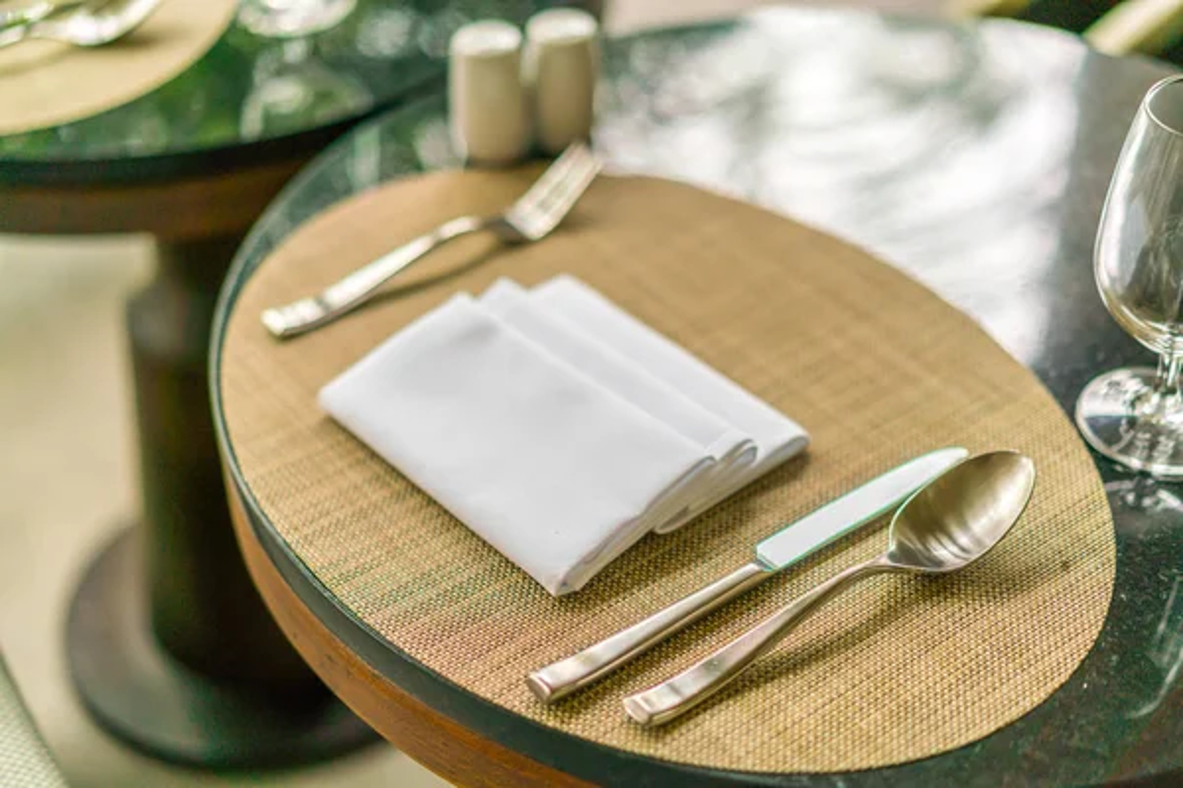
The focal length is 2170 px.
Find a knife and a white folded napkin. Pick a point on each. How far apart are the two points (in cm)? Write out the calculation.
Knife: at (748, 574), depth ≈ 88.4 cm
White folded napkin: at (556, 426), depth ≈ 94.4 cm
Difference in the image plane ≈ 9.9 cm
Depth difference = 94.4 − 88.4 = 6.0 cm
Distance = √(difference in the image plane² + depth difference²) = √(9.9² + 6.0²) = 11.6 cm
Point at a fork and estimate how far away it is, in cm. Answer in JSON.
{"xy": [397, 261], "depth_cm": 105.6}
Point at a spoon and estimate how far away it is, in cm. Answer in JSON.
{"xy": [909, 550], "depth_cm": 89.8}
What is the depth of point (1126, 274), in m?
0.920
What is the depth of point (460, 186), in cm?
113.5
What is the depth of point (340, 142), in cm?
116.7
